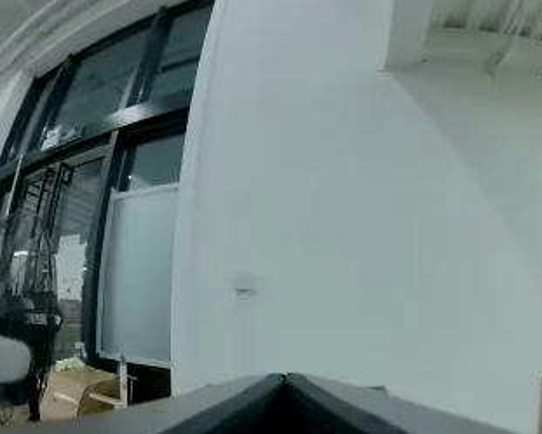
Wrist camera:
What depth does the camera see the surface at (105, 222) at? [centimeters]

196cm.

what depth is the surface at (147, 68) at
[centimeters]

258cm.

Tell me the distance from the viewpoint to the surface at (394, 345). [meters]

0.96m.

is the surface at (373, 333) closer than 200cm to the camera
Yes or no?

Yes.

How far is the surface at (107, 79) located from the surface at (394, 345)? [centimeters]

385cm.

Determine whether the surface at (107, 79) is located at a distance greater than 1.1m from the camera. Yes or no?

Yes.

